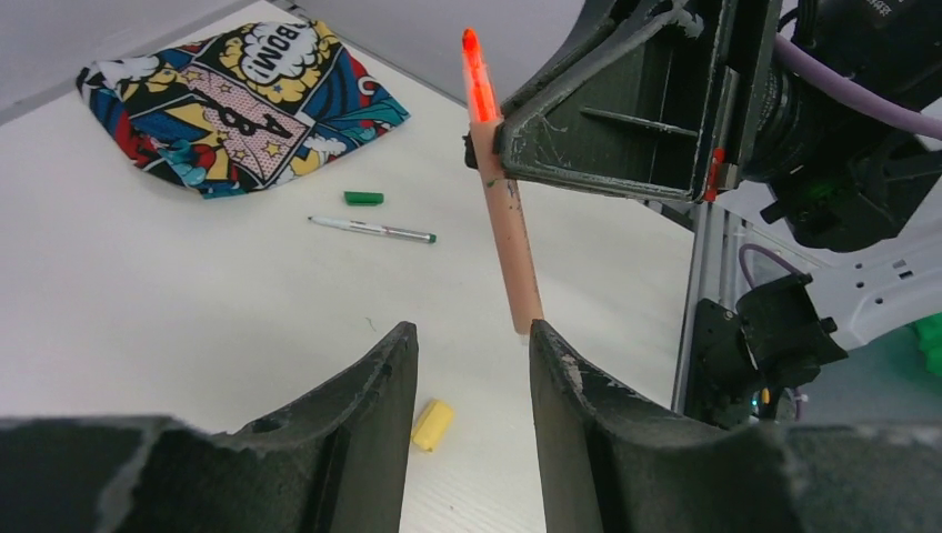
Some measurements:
To align with the gripper, the green cap at pixel <362, 198> must be shifted in the image frame to the right.
Horizontal side of the green-ended pen at pixel <373, 230> where the fingertips appear: right
